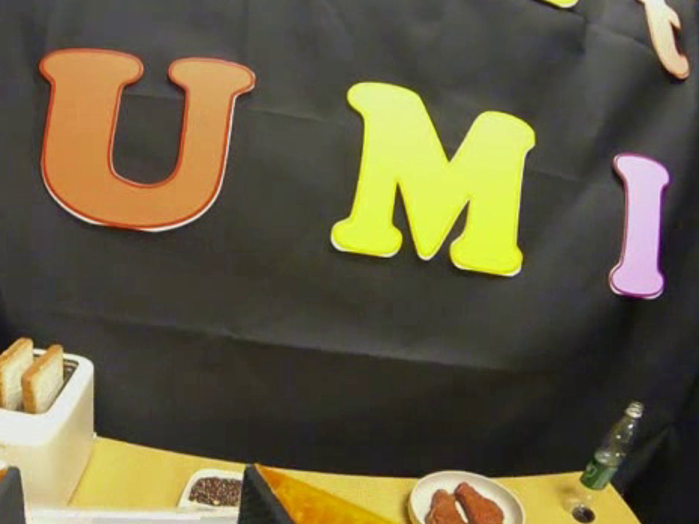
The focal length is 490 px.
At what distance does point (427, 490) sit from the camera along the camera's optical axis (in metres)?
0.650

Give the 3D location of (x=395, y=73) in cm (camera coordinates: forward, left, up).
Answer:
(72.8, -9.9, 33.6)

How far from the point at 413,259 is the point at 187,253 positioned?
354mm

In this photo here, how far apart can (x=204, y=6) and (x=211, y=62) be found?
0.108 m

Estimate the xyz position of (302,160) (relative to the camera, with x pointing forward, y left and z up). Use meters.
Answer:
(0.707, 0.065, 0.171)

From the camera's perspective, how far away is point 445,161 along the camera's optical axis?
2.512ft

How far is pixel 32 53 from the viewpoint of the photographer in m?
0.550

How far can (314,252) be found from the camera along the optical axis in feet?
2.391

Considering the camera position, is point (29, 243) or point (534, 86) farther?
point (534, 86)

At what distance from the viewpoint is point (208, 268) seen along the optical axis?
0.692 metres

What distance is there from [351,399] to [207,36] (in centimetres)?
69.1

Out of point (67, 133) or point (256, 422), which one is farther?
point (256, 422)

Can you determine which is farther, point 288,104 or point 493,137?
point 493,137

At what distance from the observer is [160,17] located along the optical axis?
1.983 ft

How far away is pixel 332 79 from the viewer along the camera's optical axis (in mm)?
704

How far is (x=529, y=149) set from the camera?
2.609 feet

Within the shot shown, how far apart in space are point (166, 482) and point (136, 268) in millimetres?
360

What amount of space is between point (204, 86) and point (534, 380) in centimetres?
81.3

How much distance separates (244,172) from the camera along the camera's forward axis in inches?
27.07

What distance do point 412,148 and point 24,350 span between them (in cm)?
64.7

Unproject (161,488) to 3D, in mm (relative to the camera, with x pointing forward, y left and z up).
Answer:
(526, 217, -339)
